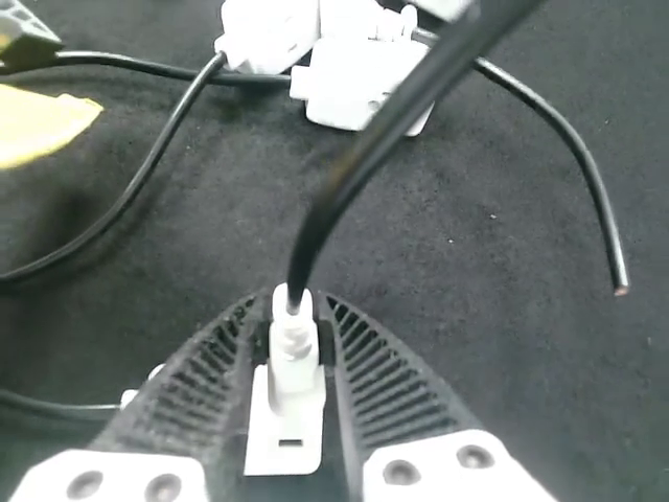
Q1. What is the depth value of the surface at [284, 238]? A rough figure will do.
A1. 17 centimeters

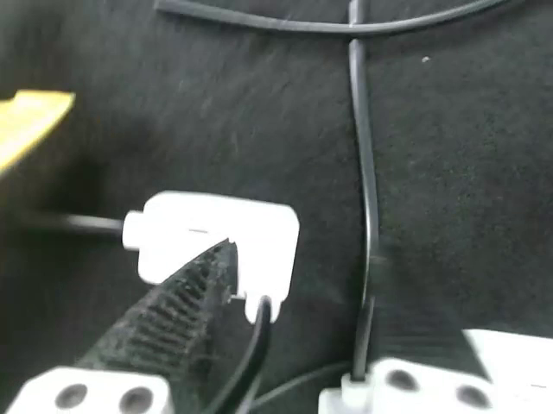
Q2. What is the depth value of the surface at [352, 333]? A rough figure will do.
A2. 14 centimeters

